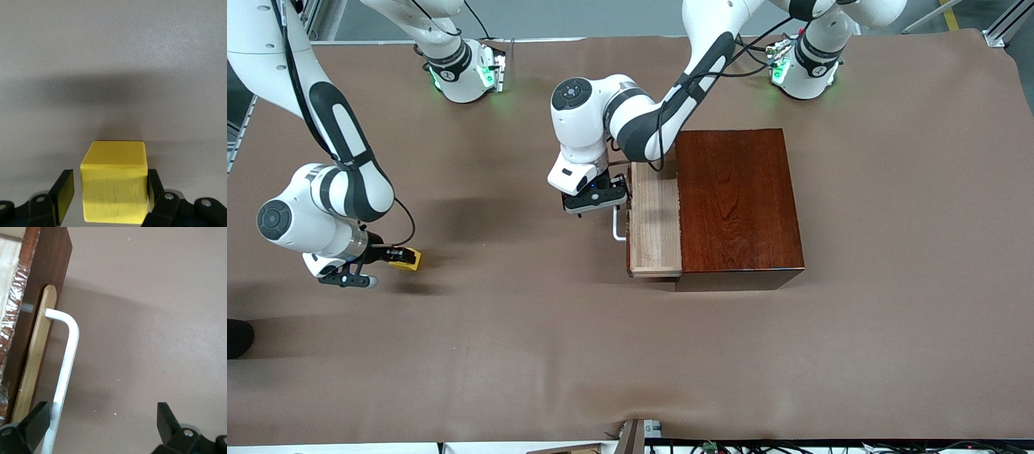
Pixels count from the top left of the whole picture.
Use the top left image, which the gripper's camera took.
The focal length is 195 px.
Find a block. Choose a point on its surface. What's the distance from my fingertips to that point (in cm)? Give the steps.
Where the fingertips would meet: pixel (110, 177), depth ≈ 16.4 cm
Block: pixel (114, 187), depth ≈ 14.3 cm
Forward = object depth − fingertip depth = 14.3 − 16.4 = -2.1 cm
Right of the fingertips ≈ 0.5 cm
Down from the fingertips ≈ -0.1 cm
Distance = √(forward² + right² + down²) = √((-2.1)² + 0.5² + (-0.1)²) = 2.2 cm
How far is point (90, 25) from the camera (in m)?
0.167
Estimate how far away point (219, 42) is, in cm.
16.2
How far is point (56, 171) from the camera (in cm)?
19.7
